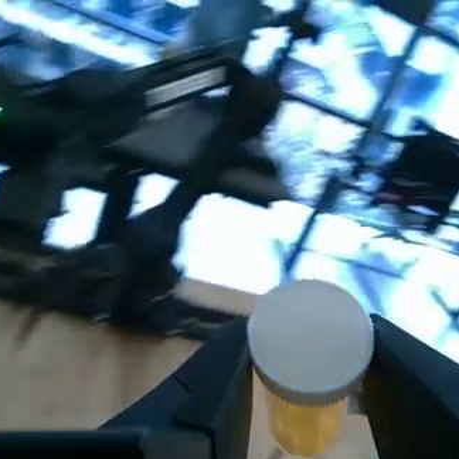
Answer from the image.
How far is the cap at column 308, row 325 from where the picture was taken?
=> 97 millimeters.
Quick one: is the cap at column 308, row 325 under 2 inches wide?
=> Yes.
